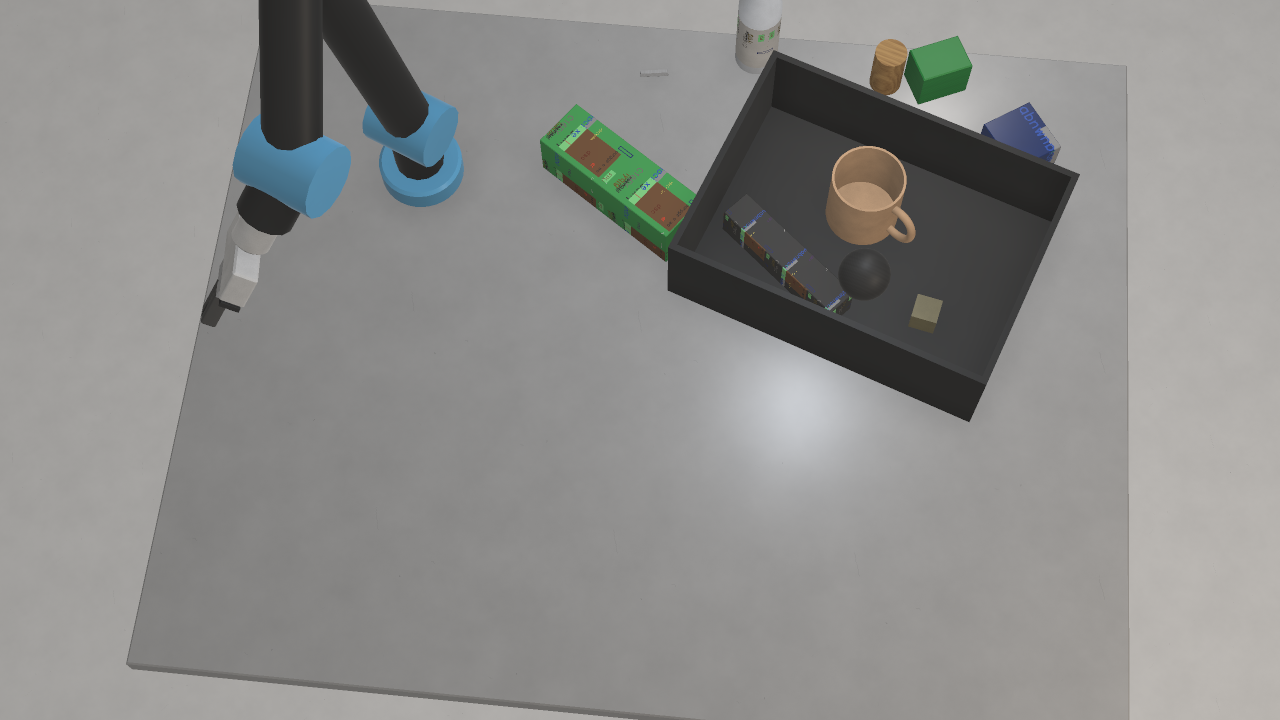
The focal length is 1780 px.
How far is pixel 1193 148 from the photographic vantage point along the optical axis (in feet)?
9.880

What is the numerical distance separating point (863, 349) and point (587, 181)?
401 millimetres

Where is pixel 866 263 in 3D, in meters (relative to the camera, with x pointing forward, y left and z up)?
(2.091, -0.266, 0.113)

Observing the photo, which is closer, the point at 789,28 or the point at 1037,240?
the point at 1037,240

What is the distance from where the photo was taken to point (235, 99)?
3.068m

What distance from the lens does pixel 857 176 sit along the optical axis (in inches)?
87.87

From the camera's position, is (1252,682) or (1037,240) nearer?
(1037,240)

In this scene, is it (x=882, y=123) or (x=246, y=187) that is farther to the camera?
(x=882, y=123)

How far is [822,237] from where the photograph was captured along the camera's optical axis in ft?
7.285

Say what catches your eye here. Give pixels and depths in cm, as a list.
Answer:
- mug (868, 197): 223.7 cm

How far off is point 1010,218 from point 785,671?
0.645 m

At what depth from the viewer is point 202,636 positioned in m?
2.036

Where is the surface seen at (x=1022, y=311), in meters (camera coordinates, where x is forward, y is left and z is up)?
(2.182, -0.469, 0.059)

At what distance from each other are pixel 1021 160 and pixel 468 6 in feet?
4.308

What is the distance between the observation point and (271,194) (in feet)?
5.761

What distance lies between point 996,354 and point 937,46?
17.86 inches

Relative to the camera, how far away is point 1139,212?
296.6 cm

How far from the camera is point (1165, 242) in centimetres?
294.4
